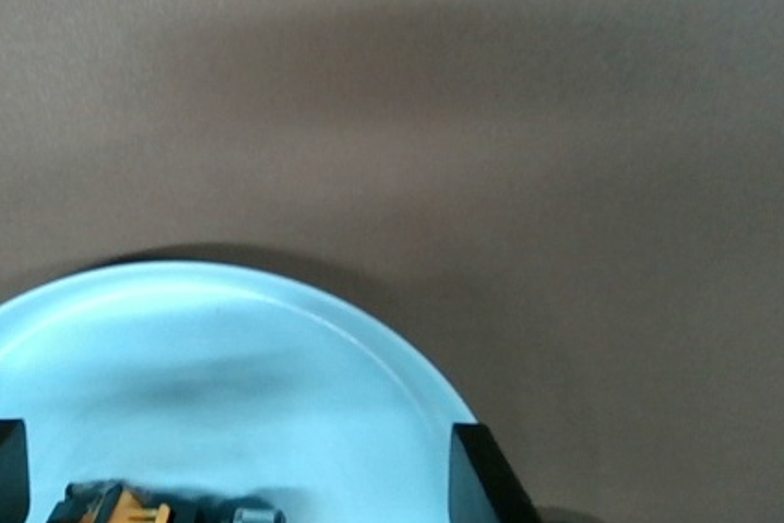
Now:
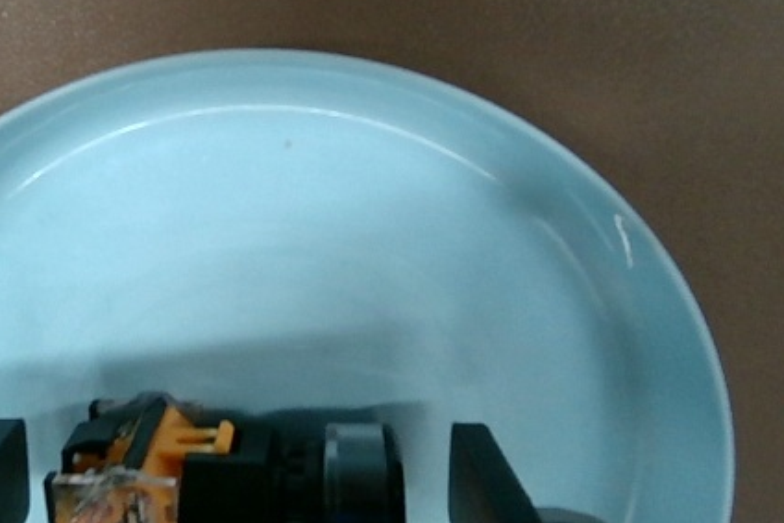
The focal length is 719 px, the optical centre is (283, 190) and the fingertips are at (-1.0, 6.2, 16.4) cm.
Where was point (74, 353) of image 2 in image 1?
[57, 449]
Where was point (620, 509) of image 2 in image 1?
out of view
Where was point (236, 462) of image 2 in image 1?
out of view
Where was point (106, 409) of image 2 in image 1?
[78, 491]
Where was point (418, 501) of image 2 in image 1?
out of view
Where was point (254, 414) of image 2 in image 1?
[185, 498]
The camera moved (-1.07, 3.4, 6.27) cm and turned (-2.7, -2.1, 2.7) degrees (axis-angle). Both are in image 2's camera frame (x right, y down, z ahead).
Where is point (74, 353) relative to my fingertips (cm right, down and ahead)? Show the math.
In image 1: (57, 449)
Lens distortion: small
Without the rotation = (57, 449) rotated by (2.7, 2.1, -2.7) degrees = (100, 418)
Parallax in y = 418 - 353 = 65 px
Pixels from centre = 418 - 190 = 228 px
Depth = (focal length * move down - pixels from centre * move ahead) / parallax = (719 * 3.4 - 228 * 6.27) / 65 = (2444.6 - 1429.56) / 65 = 1015.04 / 65 = 15.6 cm
Right of the camera = (x - centre x) * depth / focal length = (74 - 283) * 15.6 / 719 = -4.5 cm
Down from the camera = (y - centre y) * depth / focal length = (353 - 190) * 15.6 / 719 = 3.5 cm
From the fingertips = (right, down, depth) - fingertips = (-4.5, 3.5, 15.6) - (-1.0, 6.2, 16.4) = (-3.5, -2.7, -0.8) cm
Would the fingertips close on that exact spot? no
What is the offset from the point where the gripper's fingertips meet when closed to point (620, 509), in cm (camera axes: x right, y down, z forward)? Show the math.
In image 1: out of view, so can't triangulate
Depth by eye: about 15.3 cm
Right of the camera: about 7.3 cm
Down from the camera: about 6.9 cm
From the fingertips = (right, down, depth) - fingertips = (7.3, 6.9, 15.3) - (-1.0, 6.2, 16.4) = (8.3, 0.7, -1.1) cm
Would the fingertips close on that exact spot? no
